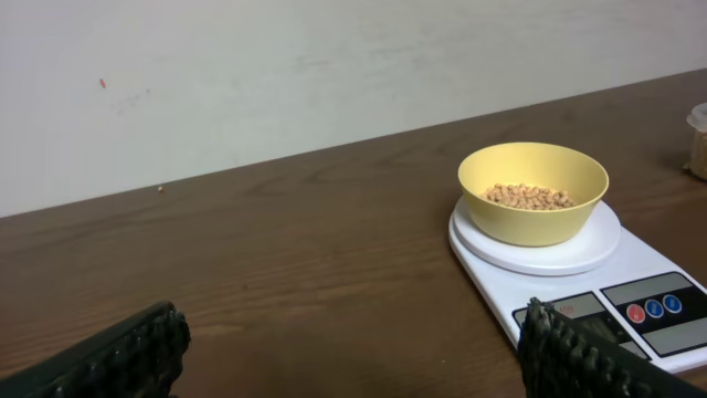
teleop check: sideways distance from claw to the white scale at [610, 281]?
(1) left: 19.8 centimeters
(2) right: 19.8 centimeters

(2)

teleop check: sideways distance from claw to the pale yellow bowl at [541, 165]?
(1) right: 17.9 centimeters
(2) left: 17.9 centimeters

(1)

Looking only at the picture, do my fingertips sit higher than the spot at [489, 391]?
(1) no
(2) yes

(2)

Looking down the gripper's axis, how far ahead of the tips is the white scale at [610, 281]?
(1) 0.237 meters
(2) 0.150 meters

(2)

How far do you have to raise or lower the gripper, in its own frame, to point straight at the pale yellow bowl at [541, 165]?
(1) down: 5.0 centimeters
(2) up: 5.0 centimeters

(1)

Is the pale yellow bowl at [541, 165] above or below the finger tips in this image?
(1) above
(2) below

(1)

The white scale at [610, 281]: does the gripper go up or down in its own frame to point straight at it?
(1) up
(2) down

(2)

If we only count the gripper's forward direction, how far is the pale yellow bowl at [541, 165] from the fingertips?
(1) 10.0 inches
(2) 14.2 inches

(1)

